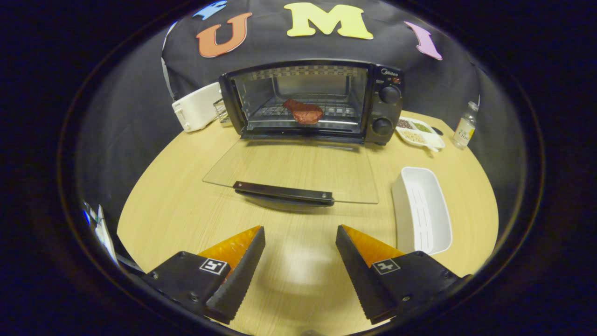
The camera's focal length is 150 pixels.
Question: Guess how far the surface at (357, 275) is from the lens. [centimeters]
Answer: I'd estimate 7.4 cm.

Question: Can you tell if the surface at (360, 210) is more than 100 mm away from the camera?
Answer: yes

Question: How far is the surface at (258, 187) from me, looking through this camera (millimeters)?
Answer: Around 204 mm.

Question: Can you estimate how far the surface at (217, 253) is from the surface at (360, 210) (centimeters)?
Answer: 18.5 cm or so.

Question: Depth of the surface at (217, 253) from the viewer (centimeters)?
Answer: It's roughly 8.3 cm from the lens.

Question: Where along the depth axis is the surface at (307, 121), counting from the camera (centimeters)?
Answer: 27.9 cm from the camera.

